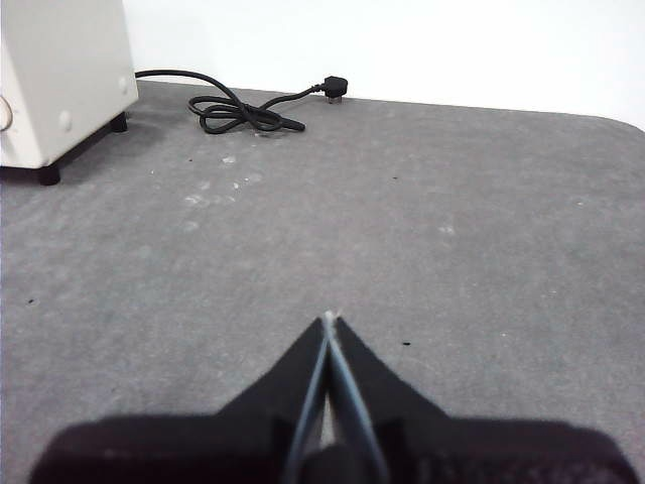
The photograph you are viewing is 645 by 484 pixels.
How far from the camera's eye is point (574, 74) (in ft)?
2.231

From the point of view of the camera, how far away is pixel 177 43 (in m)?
0.705

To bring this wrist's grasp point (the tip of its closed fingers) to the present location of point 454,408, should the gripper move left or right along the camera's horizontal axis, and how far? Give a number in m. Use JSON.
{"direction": "right", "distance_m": 0.068}

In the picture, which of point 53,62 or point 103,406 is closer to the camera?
point 103,406

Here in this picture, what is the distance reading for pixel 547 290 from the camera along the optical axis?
1.123 ft

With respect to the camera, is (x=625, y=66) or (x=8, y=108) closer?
(x=8, y=108)

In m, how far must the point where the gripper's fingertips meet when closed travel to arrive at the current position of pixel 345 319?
0.172

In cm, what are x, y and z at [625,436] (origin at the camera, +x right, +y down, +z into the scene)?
(15.8, 10.5, 24.3)

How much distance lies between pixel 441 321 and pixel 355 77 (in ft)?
1.675

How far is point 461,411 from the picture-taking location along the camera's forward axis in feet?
0.820

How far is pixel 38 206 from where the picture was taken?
0.398 m

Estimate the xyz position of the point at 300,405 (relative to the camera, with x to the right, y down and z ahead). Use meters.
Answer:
(-0.005, 0.029, 0.081)

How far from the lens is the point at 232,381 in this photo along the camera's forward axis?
25.8cm

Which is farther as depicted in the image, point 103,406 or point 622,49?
point 622,49

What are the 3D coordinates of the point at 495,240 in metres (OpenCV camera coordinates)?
(0.144, 0.000, 0.396)

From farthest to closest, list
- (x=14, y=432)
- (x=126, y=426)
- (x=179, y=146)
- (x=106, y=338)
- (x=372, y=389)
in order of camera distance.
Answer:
(x=179, y=146), (x=106, y=338), (x=14, y=432), (x=372, y=389), (x=126, y=426)

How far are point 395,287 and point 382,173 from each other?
19.6 centimetres

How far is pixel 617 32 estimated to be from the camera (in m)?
0.641

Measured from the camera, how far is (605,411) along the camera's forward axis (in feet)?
0.836

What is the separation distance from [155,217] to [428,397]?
27.2 cm

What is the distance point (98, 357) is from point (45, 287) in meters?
0.083

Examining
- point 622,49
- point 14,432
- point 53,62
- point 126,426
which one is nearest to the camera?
point 126,426

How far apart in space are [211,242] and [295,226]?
0.074 metres

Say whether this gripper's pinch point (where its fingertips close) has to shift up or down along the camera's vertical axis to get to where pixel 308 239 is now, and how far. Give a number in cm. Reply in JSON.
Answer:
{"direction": "up", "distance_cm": 2.7}

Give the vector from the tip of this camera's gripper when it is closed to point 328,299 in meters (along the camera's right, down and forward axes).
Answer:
(-0.002, 0.016, 0.186)

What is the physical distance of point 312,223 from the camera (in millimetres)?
404

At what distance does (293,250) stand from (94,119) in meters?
0.271
